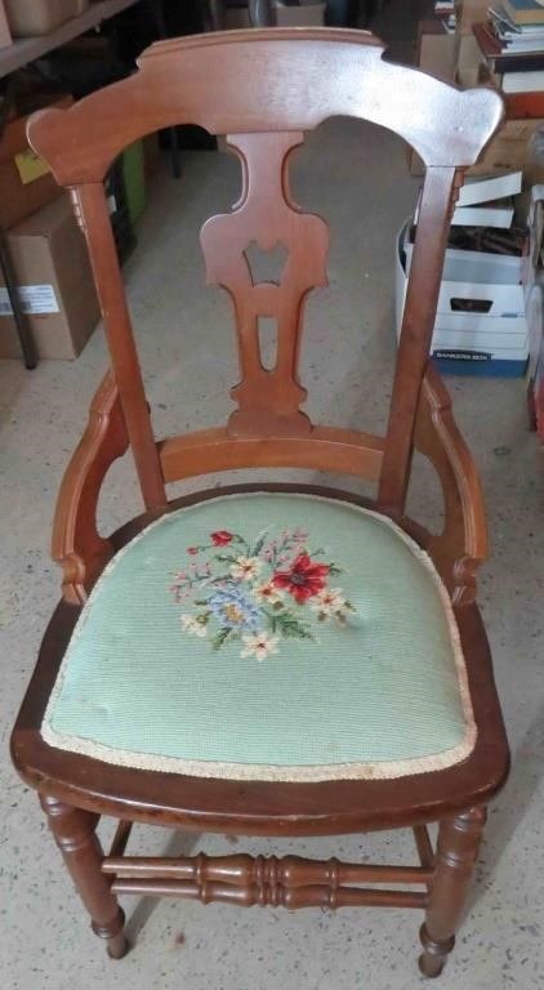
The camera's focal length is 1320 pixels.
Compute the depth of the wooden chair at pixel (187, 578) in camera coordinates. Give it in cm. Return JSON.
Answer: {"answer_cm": 123.6}
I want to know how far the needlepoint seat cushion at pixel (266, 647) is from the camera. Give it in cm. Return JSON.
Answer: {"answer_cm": 116.8}
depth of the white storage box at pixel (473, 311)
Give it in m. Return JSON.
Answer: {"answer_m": 2.087}
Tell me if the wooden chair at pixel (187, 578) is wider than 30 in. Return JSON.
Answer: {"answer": false}
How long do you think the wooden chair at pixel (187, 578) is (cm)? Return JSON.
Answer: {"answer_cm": 77.7}
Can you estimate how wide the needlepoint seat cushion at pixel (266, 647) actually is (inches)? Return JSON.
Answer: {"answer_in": 13.6}
